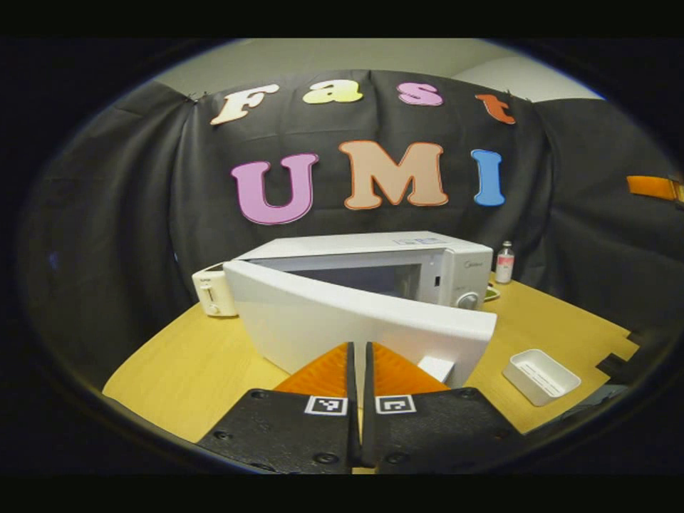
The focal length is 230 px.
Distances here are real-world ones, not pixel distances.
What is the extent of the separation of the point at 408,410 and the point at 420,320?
0.265 ft

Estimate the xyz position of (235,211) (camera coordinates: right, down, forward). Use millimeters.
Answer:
(-383, -183, 737)

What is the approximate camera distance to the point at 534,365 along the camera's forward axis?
9.07 inches

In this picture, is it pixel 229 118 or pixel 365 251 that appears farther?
pixel 229 118

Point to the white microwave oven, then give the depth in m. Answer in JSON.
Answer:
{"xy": [402, 260], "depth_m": 0.340}

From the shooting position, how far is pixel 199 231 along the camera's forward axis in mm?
747

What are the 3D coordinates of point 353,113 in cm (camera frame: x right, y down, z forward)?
(2.6, -55.0, 62.7)

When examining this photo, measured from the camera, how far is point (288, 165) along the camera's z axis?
2.225 ft

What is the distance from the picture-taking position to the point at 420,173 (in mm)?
673

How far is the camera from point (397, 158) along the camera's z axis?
665 millimetres

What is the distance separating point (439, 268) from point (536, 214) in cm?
70.4

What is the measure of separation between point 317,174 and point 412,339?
2.179 ft

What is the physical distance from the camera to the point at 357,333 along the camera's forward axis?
6.72 inches

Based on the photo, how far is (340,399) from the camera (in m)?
0.07

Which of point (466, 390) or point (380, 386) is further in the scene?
point (380, 386)

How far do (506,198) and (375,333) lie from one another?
85.3 cm

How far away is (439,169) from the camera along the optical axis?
67.0cm

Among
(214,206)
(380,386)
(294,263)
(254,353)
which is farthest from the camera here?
(214,206)
